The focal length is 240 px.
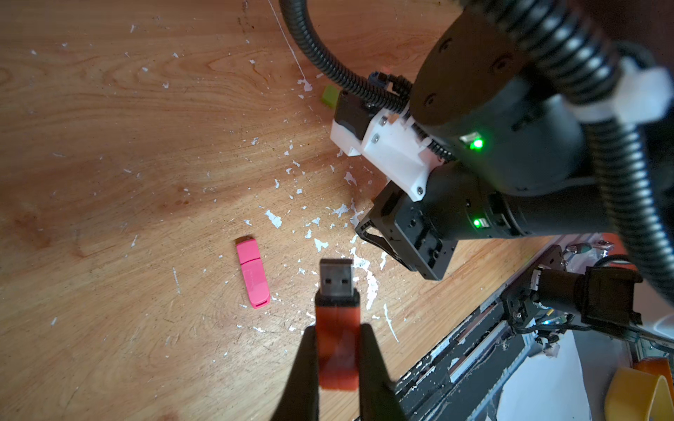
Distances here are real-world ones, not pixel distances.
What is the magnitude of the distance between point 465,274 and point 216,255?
13.20 inches

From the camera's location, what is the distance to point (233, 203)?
222 mm

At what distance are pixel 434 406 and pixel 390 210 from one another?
0.282 metres

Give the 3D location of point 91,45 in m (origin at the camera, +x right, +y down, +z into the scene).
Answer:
(-0.195, -0.116, 0.184)

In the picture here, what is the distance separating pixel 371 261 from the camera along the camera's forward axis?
28.3cm

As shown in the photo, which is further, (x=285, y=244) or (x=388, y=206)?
(x=285, y=244)

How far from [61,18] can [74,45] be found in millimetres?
19

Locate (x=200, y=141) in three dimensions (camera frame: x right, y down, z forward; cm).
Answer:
(-12.7, -5.3, 21.3)

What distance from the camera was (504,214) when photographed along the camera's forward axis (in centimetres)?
15.5

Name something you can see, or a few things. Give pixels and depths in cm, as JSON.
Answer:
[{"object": "orange usb drive", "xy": [336, 288], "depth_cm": 8.3}, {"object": "capped pink drive", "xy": [253, 274], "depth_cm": 21.8}]

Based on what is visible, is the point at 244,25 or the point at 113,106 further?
the point at 244,25

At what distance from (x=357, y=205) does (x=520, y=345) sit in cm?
38.7

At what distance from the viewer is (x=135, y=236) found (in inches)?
7.43

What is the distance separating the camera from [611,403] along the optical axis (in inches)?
20.49

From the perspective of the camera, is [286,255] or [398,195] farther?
[286,255]

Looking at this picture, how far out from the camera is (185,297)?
0.661 ft

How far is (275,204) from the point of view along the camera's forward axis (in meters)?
0.238

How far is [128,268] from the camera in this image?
18.6 centimetres
